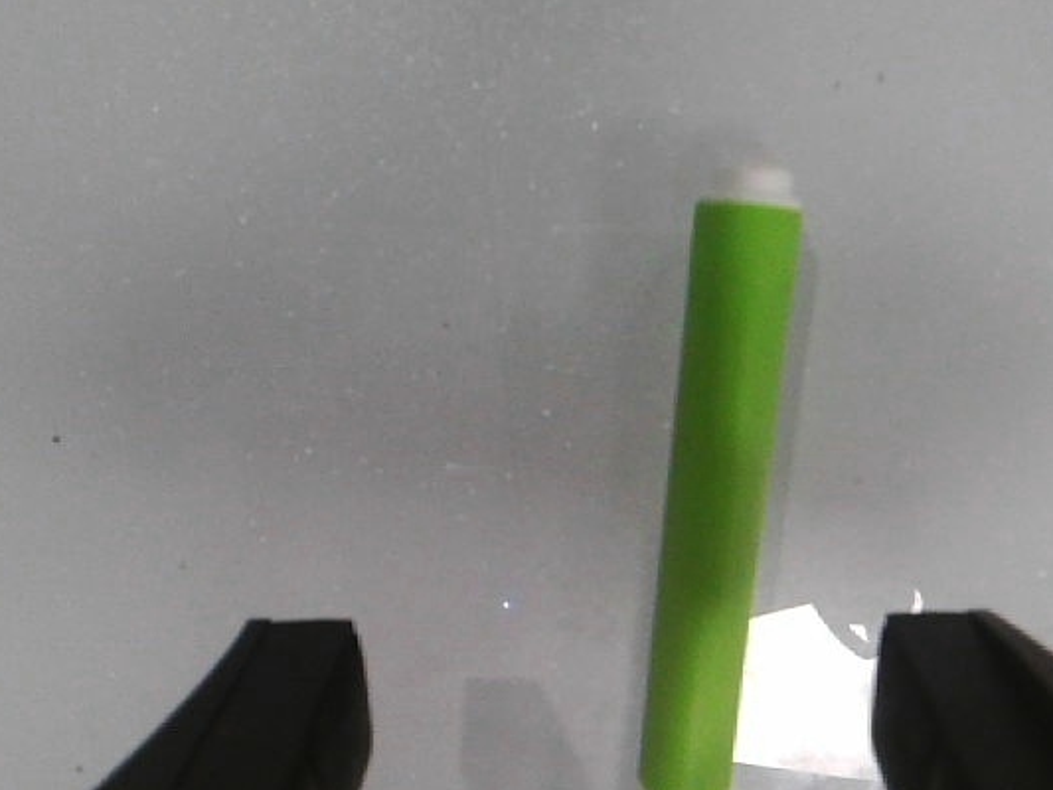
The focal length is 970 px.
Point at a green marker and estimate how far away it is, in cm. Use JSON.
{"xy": [747, 232], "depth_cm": 13.5}
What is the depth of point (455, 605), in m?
0.164
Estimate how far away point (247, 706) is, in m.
0.092
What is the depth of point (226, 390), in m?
0.160
